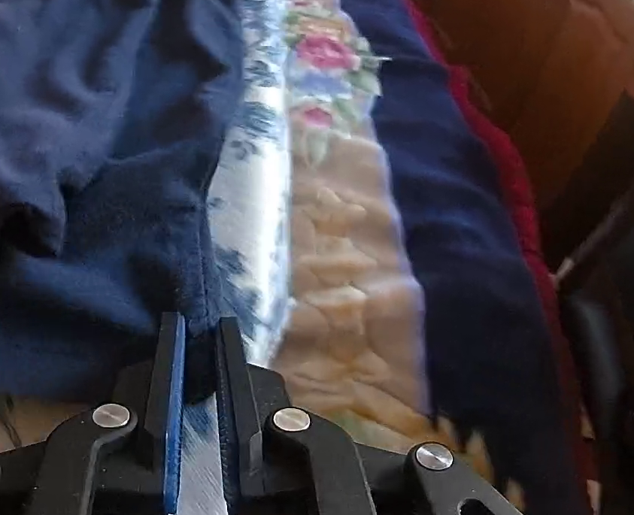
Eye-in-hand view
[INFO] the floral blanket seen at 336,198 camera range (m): 0.530
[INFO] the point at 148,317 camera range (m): 0.124
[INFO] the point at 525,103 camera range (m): 1.223
